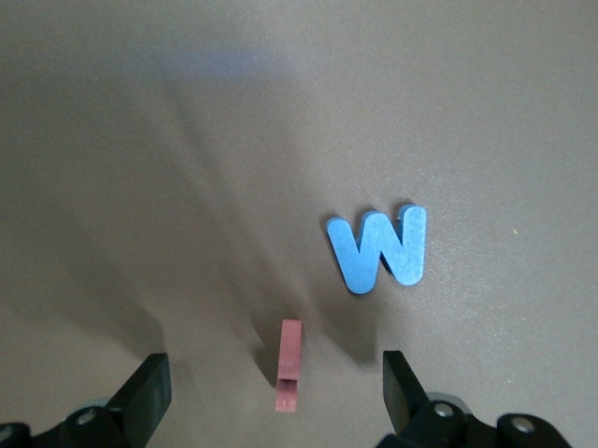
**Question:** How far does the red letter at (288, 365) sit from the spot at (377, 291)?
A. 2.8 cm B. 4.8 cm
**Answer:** B

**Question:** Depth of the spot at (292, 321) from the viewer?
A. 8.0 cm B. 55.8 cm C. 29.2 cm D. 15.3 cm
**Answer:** D

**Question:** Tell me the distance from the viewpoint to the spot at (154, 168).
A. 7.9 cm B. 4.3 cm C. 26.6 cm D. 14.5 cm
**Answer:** D

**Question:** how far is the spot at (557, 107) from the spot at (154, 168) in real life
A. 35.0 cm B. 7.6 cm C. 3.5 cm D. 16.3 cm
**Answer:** D

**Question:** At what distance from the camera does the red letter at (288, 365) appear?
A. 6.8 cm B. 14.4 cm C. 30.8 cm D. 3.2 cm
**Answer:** B

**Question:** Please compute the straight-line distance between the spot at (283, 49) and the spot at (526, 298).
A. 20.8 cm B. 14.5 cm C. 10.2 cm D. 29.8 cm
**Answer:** B

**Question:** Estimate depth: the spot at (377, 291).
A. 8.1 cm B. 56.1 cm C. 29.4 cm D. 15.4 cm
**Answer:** D

